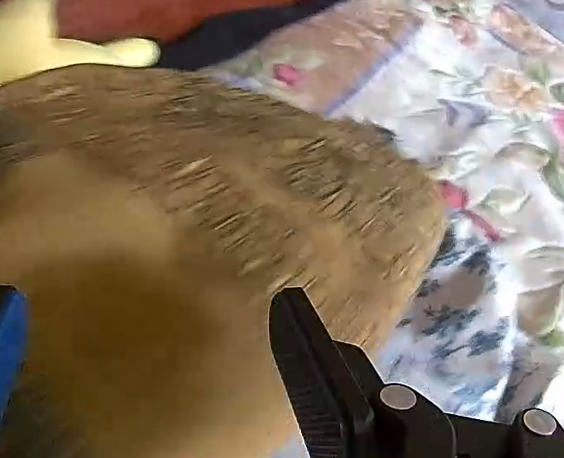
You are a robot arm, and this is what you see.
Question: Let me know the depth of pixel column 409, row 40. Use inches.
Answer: 31.6 inches.

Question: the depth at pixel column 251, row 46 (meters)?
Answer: 0.678 meters.

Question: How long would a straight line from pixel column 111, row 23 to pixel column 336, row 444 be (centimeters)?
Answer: 74.6 centimeters.

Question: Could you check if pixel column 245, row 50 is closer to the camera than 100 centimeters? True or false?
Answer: True.

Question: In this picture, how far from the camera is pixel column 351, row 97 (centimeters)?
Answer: 66.6 centimeters.

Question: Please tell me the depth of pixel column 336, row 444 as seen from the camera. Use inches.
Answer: 3.3 inches.

